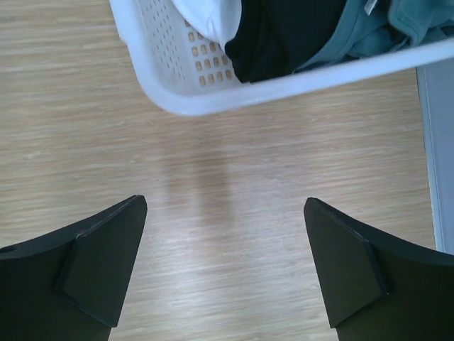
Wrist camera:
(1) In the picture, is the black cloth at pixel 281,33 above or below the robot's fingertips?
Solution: above
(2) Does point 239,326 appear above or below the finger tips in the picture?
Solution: below
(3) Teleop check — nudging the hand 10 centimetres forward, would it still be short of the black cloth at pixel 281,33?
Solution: yes
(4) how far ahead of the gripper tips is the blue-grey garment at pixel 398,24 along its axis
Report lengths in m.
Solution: about 0.139 metres
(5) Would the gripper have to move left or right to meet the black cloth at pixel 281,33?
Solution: right
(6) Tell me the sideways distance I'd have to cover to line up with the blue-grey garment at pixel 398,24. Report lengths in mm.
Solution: right: 132 millimetres
